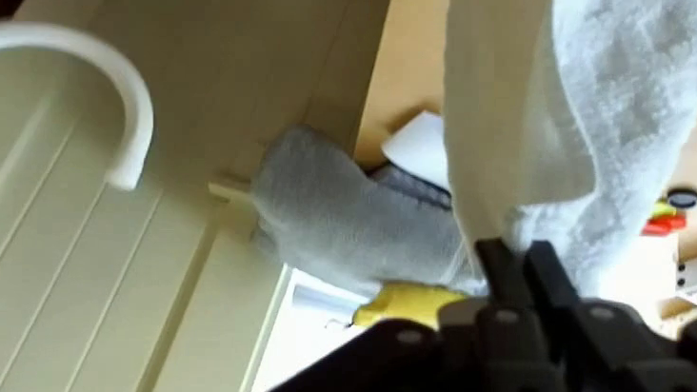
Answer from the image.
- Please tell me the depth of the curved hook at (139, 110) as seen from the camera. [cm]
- Roughly 41.3 centimetres.
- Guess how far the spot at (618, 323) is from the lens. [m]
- Around 0.122 metres.
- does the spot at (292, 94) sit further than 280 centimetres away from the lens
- No
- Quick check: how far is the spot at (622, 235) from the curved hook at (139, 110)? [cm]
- Around 31.2 centimetres.
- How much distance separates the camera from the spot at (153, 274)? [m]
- The spot at (153, 274) sits about 1.071 metres away.
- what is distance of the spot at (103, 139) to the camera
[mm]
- 1168 millimetres or so.
